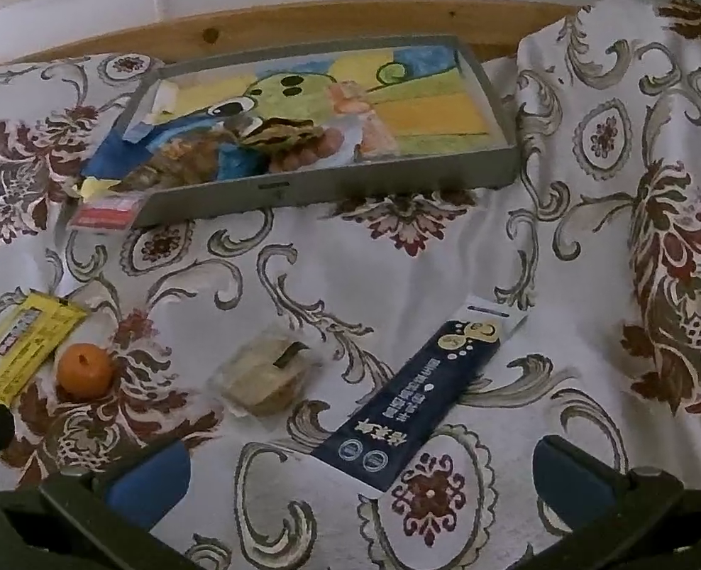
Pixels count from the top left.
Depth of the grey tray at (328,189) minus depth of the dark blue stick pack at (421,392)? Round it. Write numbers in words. Twelve centimetres.
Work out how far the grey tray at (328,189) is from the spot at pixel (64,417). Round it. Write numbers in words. Twenty-four centimetres.
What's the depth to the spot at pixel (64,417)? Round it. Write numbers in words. Twenty-seven centimetres.
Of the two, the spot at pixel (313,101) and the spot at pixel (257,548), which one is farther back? The spot at pixel (313,101).
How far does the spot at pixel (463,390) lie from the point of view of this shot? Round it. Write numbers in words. Twenty-eight centimetres.
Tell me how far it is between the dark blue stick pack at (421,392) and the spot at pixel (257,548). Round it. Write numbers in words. Eleven centimetres.
